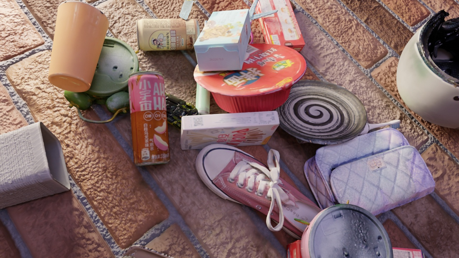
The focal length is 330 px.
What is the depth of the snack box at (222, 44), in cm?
59.8
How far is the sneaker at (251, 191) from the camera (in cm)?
52.0
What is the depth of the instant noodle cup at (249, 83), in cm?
58.1
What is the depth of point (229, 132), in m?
0.539
